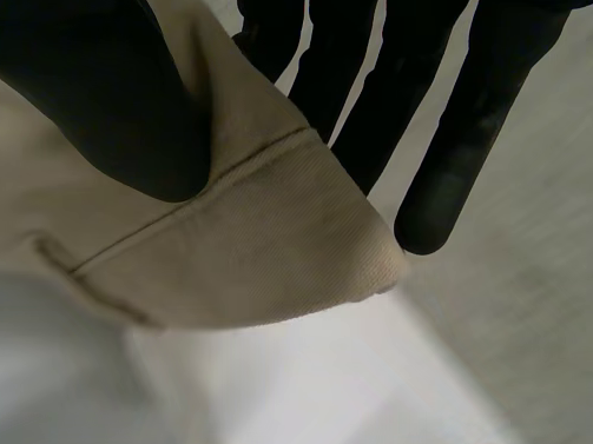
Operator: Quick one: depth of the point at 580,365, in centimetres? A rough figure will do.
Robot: 61 centimetres.
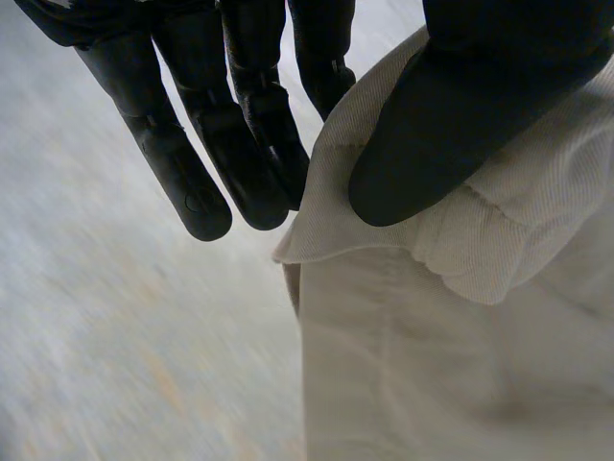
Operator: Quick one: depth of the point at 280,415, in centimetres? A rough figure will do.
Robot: 49 centimetres.
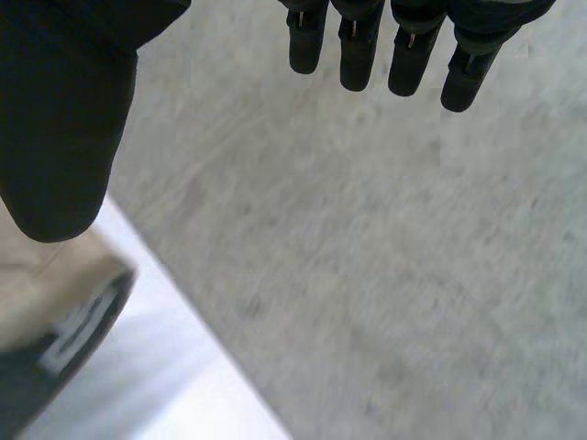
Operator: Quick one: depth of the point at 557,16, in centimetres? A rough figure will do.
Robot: 47 centimetres.
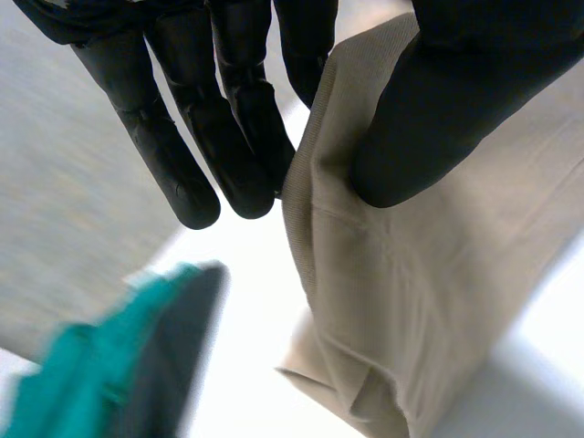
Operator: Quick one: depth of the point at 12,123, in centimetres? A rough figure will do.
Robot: 58 centimetres.
